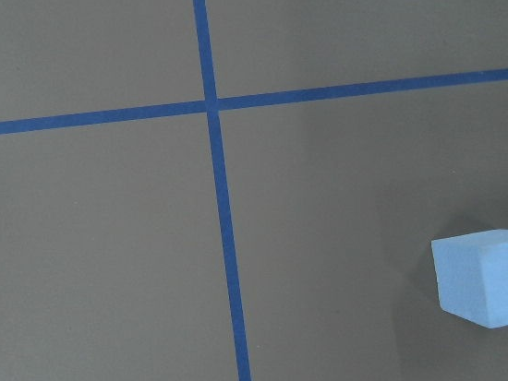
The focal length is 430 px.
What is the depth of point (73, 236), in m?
0.350
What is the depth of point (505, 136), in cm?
37.5
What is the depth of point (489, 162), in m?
0.374
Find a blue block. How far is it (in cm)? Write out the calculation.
Pixel: (469, 261)
Endpoints: (469, 234), (469, 320)
Span in the image = 320 - 234 = 86 px
True span: about 6.8 cm
Distance from the camera = focal length * true span / span in the image = 430 * 6.8 / 86 = 34.0 cm
